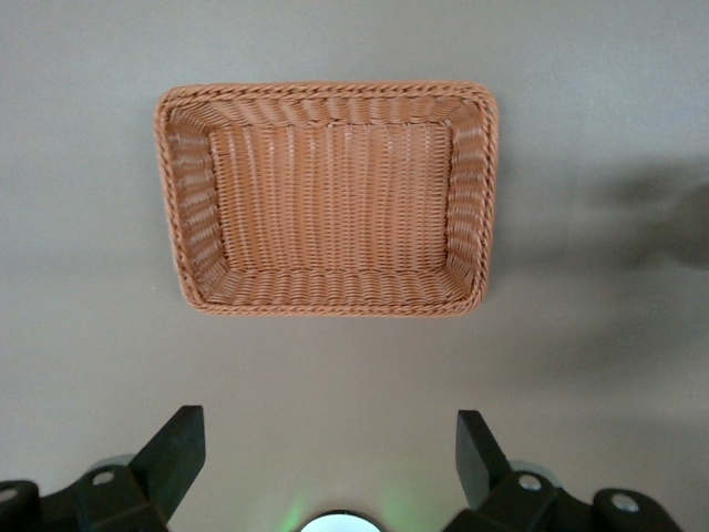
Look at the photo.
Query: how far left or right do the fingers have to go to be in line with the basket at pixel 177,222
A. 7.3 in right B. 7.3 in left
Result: B.
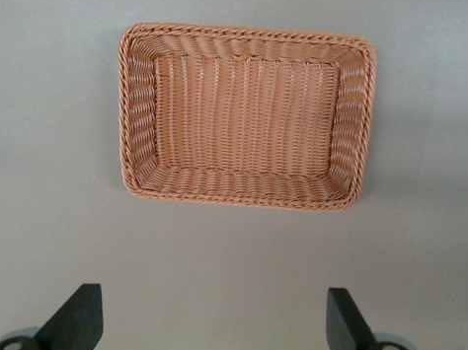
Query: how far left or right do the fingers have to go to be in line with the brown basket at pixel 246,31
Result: 0.8 in right.
